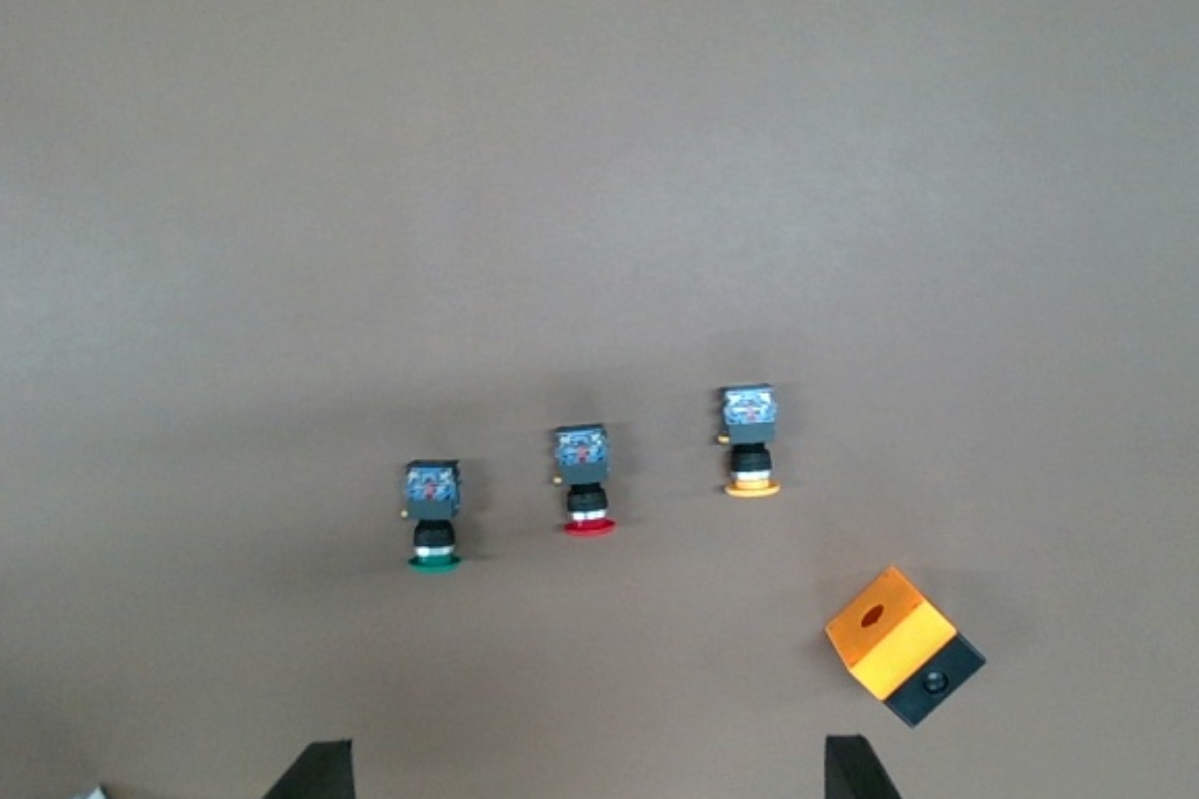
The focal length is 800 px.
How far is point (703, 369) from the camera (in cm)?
57.4
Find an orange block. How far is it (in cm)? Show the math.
Location: (889, 632)
Edges: (849, 670), (925, 598)
Span in pixels = √((925 − 849)² + (670 − 598)²) = 105 px
True span ≈ 7.1 cm
Distance = focal length × true span ÷ span in pixels = 800 × 7.1 ÷ 105 = 54.1 cm
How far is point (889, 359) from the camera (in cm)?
57.4
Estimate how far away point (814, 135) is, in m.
0.54
